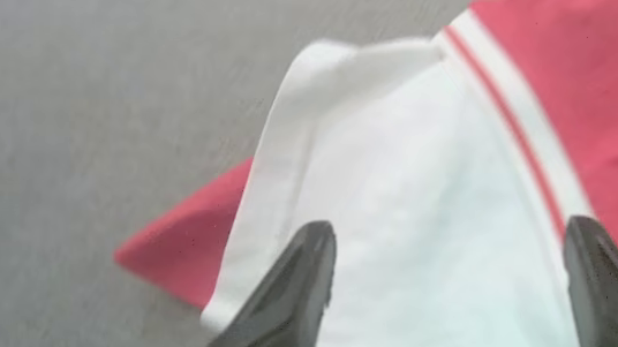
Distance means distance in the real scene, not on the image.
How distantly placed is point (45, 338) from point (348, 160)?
4.78 inches

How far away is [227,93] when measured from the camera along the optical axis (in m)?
0.268

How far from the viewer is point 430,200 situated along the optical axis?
17.7cm

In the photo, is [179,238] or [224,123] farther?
[224,123]

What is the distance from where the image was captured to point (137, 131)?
26.6 centimetres

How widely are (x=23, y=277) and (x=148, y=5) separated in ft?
0.536

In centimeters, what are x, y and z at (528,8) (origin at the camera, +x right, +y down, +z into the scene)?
(7.6, -5.8, 18.9)

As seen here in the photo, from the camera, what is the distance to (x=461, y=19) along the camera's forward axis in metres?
0.209

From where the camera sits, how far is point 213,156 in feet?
0.802

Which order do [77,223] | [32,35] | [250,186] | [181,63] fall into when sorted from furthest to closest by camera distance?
[32,35], [181,63], [77,223], [250,186]

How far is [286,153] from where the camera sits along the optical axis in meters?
0.200

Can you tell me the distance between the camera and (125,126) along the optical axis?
0.888 ft

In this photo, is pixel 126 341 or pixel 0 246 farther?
pixel 0 246

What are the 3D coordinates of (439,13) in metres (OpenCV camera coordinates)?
(0.063, -0.078, 0.272)

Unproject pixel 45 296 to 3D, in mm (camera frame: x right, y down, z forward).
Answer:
(-92, 45, 226)

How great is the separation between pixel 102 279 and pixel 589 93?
0.181m

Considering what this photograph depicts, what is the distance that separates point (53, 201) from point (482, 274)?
0.581ft

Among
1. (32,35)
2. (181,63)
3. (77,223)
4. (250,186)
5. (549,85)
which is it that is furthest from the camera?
(32,35)

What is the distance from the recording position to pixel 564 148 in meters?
0.166

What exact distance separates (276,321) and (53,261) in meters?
0.173

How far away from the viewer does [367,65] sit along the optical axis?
0.204 m

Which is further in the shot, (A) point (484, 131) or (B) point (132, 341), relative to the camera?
(B) point (132, 341)

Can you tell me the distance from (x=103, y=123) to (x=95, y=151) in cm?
1.6
